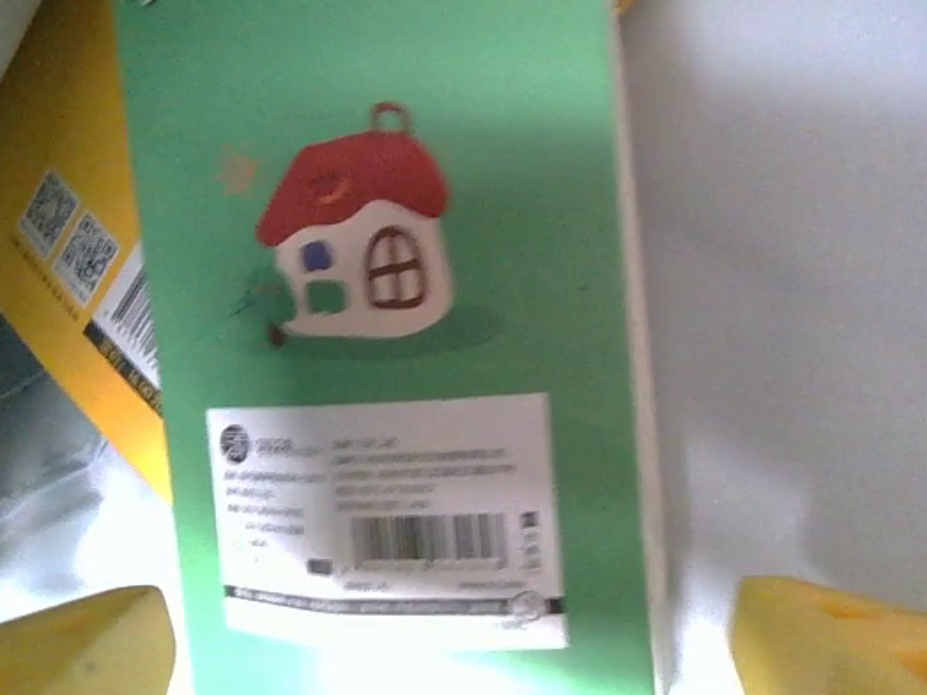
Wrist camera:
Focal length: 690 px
Q1. In this view, is the yellow packet located to the left of the fingertips?
A1. yes

Q2. In this gripper-camera shot, is the flat green card positioned within 1 inch of the fingertips, measured point to point?
A2. no

Q3. For the flat green card to reach the yellow packet, which depth direction relative to the camera is needed: farther or closer?
A3. farther

